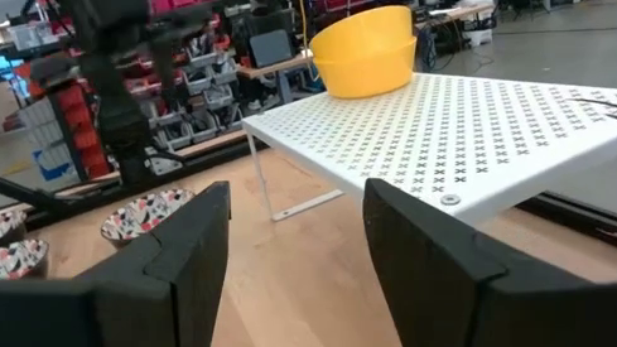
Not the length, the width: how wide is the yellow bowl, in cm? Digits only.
4.3

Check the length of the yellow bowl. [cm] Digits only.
10.8

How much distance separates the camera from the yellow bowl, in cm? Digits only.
42.9

